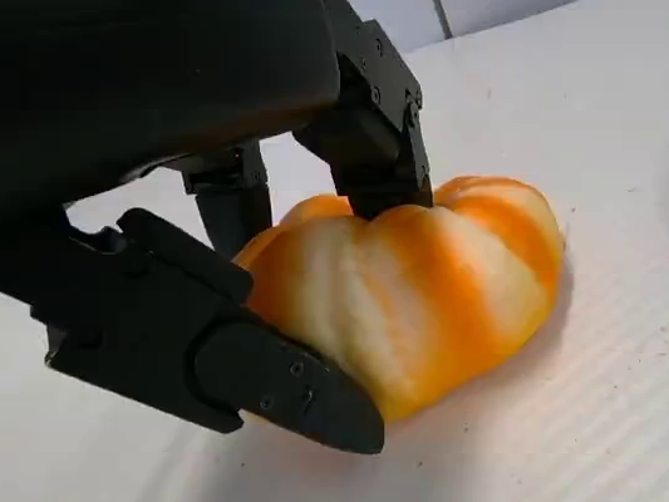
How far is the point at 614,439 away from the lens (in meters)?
0.106

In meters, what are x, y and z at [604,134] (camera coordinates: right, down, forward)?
(0.114, -0.049, 0.203)

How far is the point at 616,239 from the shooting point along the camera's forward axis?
15.3cm

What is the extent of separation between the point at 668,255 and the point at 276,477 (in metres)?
0.128

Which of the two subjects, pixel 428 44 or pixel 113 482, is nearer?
pixel 113 482

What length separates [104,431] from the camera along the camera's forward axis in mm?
191

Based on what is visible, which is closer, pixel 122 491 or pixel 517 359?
pixel 517 359

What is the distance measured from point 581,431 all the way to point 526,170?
0.125 meters

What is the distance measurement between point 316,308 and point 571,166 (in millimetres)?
136

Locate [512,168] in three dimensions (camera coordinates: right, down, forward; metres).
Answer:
(0.078, -0.036, 0.212)

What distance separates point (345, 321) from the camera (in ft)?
0.380

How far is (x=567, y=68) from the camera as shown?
0.274 metres

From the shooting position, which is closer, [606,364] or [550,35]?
[606,364]

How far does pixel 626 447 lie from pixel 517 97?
0.706 feet

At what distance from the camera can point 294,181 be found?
31.7cm

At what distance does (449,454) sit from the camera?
12.0 cm

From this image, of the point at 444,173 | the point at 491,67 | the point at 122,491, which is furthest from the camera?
the point at 491,67

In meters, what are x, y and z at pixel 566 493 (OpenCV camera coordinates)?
(0.048, 0.050, 0.101)

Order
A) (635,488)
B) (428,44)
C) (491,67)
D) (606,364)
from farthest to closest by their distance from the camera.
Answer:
(428,44) > (491,67) > (606,364) > (635,488)

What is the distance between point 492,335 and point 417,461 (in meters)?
0.037

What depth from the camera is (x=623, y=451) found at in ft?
0.338

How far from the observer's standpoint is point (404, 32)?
0.440 meters

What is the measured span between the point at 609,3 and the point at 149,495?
399mm
